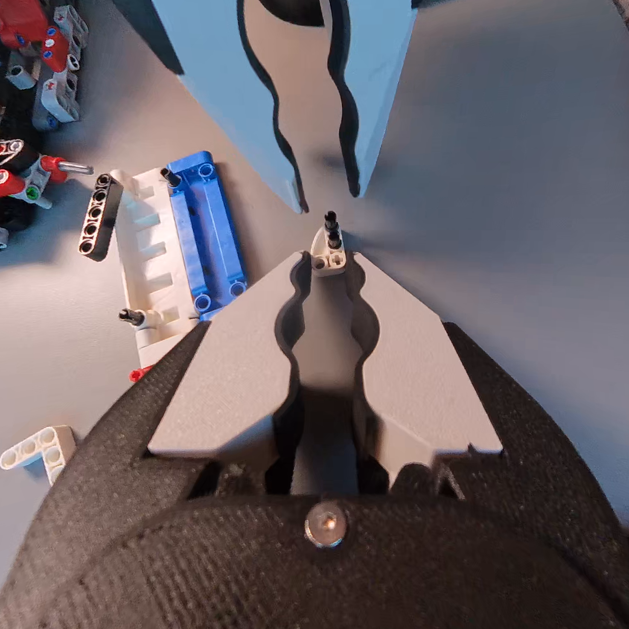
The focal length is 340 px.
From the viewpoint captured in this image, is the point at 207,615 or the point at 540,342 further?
the point at 540,342

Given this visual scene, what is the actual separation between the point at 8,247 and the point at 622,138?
0.996 feet

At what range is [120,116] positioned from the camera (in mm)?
188

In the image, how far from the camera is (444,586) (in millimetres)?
46

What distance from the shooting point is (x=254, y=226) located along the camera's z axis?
0.164 metres

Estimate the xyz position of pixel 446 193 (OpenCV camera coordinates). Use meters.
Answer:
(0.063, -0.058, 0.156)

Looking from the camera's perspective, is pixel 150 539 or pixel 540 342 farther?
pixel 540 342

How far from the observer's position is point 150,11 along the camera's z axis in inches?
3.19

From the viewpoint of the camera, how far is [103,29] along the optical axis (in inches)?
8.03

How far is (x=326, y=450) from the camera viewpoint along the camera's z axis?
13.9 centimetres

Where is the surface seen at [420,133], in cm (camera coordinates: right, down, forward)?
(5.4, -9.1, 16.4)

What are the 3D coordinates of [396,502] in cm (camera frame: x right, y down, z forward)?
(1.3, 2.9, 5.5)

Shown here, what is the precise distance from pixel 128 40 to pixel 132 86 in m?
0.037

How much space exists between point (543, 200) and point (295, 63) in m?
0.149

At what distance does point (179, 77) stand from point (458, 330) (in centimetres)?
10.5

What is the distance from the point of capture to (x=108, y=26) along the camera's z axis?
0.204 metres

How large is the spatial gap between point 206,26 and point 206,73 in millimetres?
11

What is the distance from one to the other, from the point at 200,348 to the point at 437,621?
68 mm

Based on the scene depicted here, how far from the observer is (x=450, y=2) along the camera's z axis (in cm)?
17.9

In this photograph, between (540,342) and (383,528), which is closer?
(383,528)

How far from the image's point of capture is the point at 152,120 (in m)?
0.185
